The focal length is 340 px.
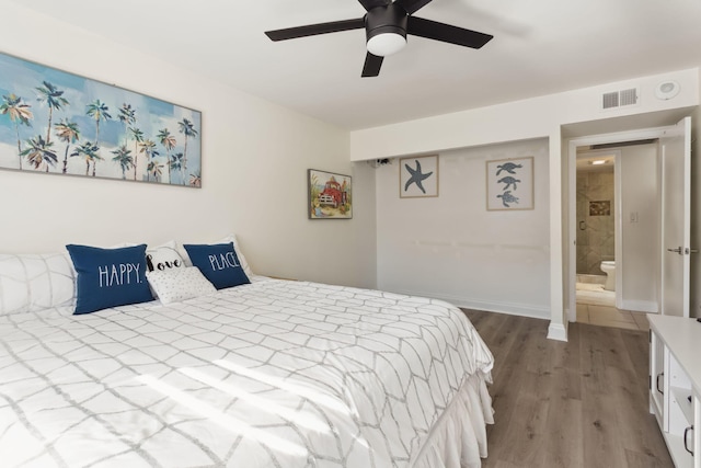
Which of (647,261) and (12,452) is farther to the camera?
(647,261)

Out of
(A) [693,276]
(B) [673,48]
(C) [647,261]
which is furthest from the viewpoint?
(C) [647,261]

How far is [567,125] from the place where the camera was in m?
3.29

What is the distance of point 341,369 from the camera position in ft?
3.52

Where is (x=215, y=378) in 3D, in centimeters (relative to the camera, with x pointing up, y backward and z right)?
(-41, -97, -39)

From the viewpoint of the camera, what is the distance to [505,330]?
3576mm

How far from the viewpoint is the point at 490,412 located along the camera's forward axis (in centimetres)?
190

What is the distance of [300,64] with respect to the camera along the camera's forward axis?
2.64 m

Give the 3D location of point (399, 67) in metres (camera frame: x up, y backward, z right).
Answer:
(1.32, -2.71, 0.39)

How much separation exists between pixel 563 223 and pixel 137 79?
3.95 m

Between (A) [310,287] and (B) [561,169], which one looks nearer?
(A) [310,287]

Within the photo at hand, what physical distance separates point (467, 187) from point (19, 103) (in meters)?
4.20

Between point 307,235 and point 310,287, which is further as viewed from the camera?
point 307,235

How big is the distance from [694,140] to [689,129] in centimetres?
41

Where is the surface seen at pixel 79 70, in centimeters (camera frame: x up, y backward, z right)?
(103, -214, -171)

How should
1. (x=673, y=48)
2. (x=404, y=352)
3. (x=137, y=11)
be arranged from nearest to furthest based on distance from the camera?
(x=404, y=352)
(x=137, y=11)
(x=673, y=48)

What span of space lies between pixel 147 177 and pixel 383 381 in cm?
227

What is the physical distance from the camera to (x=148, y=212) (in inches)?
97.7

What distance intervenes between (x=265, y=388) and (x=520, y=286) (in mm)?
3939

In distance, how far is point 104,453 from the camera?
0.64 meters

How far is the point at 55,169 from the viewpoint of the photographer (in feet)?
6.70

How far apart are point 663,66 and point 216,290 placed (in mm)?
3837

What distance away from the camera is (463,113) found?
3.77m
